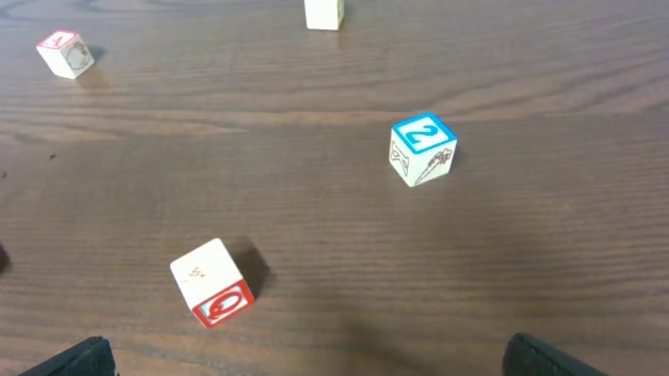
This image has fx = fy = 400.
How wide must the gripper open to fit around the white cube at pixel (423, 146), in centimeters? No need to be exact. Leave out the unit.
4
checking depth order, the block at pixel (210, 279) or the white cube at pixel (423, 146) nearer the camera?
block
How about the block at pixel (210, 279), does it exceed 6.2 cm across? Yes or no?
no
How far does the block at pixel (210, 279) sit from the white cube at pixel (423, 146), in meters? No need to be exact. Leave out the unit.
0.14
